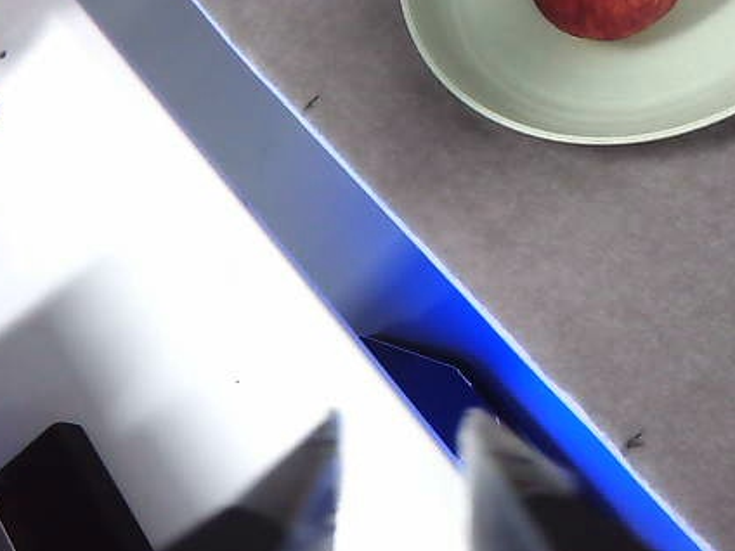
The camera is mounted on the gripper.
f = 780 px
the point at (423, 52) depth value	35.0 cm
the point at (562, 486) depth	10.3 cm
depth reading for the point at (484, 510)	11.1 cm
